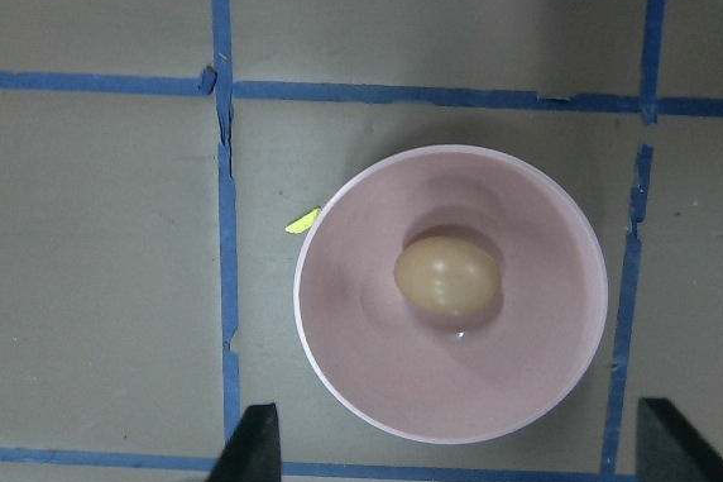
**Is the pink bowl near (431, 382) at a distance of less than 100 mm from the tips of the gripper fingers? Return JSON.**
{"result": false}

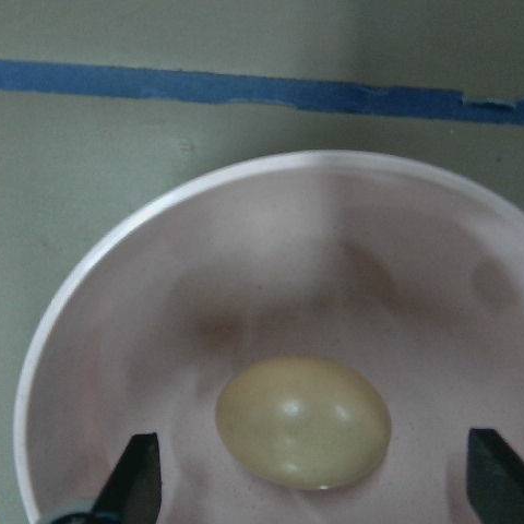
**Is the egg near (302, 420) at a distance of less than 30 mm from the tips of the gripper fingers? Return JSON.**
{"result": true}

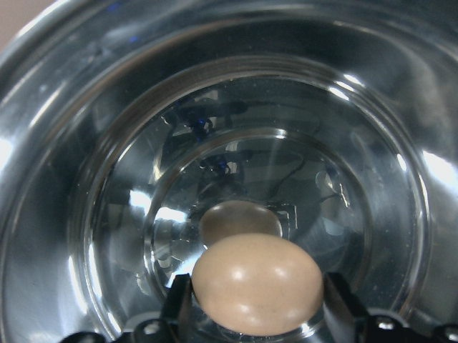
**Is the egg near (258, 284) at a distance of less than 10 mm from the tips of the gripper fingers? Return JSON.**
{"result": false}

